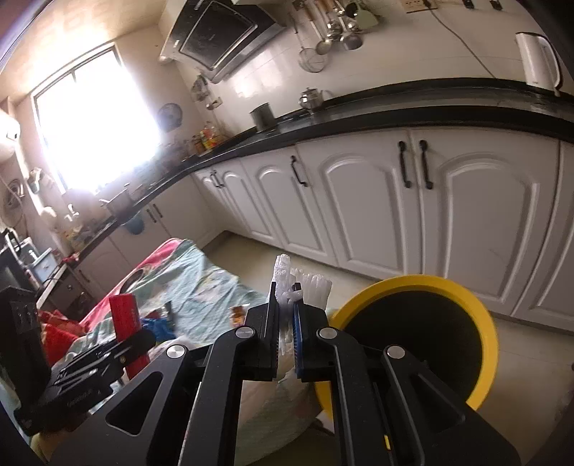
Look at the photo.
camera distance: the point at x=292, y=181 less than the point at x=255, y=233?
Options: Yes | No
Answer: Yes
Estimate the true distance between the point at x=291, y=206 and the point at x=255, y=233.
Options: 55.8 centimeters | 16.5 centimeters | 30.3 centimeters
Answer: 55.8 centimeters
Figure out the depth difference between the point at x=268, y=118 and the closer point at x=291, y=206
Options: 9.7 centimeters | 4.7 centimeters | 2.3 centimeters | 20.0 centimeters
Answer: 20.0 centimeters
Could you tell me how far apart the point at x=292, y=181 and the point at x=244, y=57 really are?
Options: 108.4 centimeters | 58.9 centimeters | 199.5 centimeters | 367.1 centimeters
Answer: 108.4 centimeters
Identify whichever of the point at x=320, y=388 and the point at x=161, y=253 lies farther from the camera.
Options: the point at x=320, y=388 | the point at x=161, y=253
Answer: the point at x=161, y=253
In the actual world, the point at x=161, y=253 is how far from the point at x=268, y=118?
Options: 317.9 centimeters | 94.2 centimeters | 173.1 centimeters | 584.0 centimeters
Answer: 94.2 centimeters
